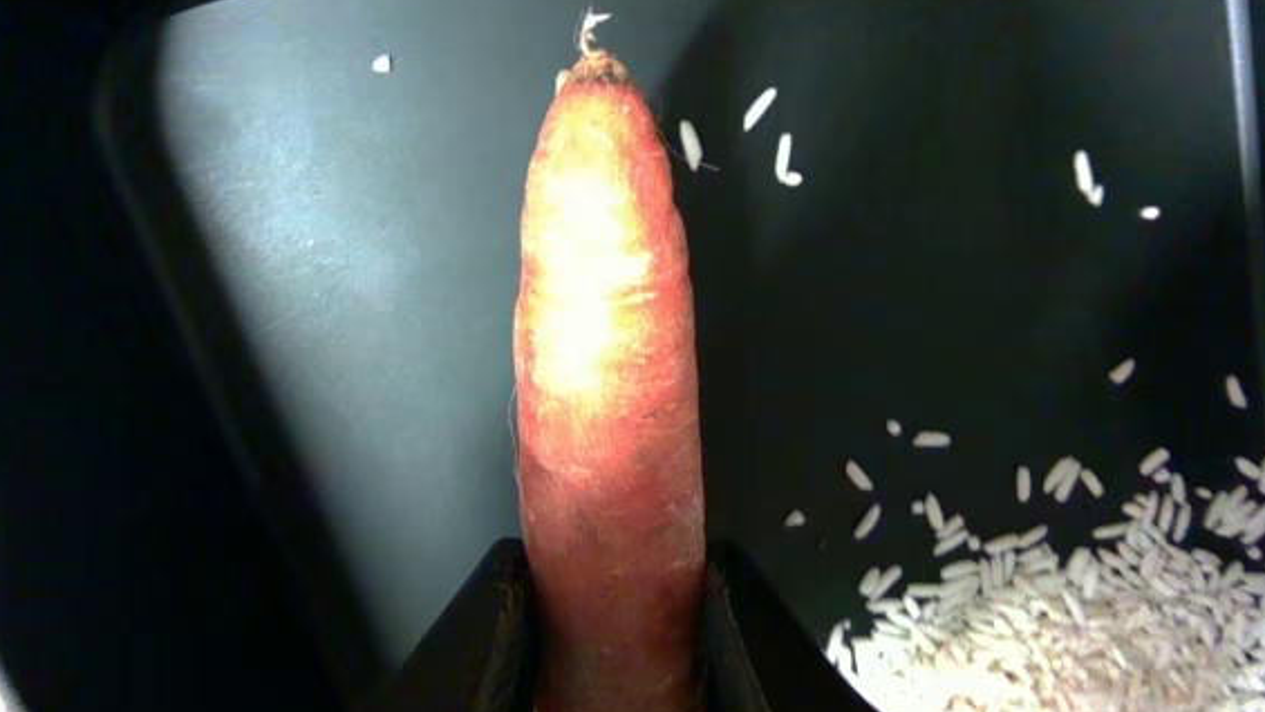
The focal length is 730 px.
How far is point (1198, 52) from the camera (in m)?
0.116
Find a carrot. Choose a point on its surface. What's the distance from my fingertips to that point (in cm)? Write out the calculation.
Where the fingertips would meet: pixel (598, 579), depth ≈ 9.5 cm
Carrot: pixel (607, 383), depth ≈ 7.8 cm
Ahead = object depth - fingertip depth = 7.8 - 9.5 = -1.7 cm
Right of the fingertips ≈ 0.1 cm
Down from the fingertips ≈ -2.7 cm
Total distance = sqrt(ahead^2 + right^2 + down^2) = sqrt((-1.7)^2 + 0.1^2 + (-2.7)^2) = 3.2 cm
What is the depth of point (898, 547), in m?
0.124
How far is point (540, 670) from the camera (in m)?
0.086
